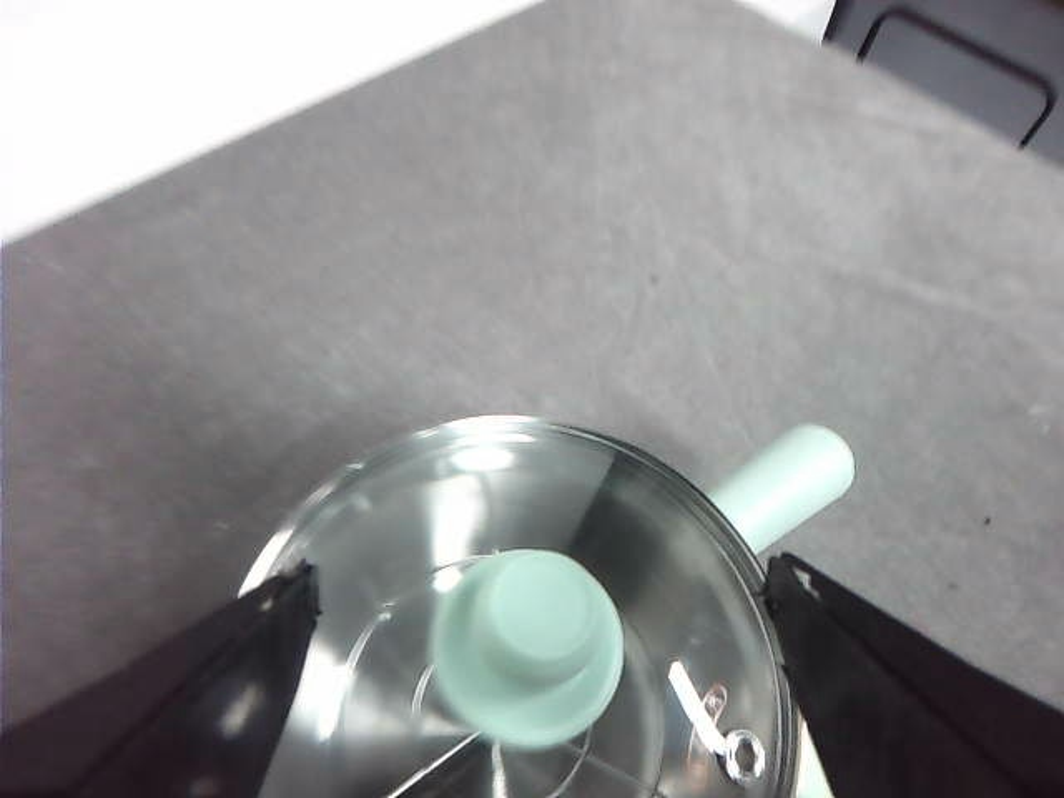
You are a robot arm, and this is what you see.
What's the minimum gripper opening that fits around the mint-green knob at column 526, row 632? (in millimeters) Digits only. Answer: 48
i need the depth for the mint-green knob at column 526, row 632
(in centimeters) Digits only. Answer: 17.5
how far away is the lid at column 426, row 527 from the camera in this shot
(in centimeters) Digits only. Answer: 24.7
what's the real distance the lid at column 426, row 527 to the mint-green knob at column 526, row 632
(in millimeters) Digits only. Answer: 80
